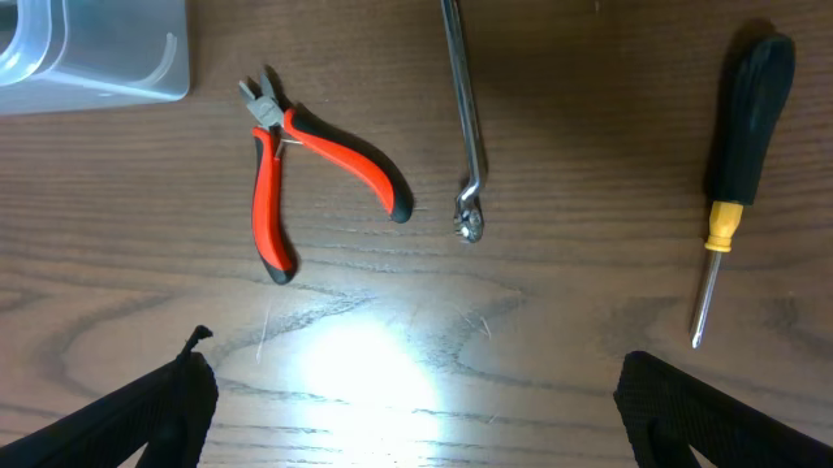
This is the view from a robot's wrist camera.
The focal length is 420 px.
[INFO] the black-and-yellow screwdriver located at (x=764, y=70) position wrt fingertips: right 16 cm, up 6 cm, forward 13 cm
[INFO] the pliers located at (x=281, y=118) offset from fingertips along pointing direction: 15 cm
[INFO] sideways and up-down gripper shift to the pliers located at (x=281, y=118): left 7 cm, up 3 cm
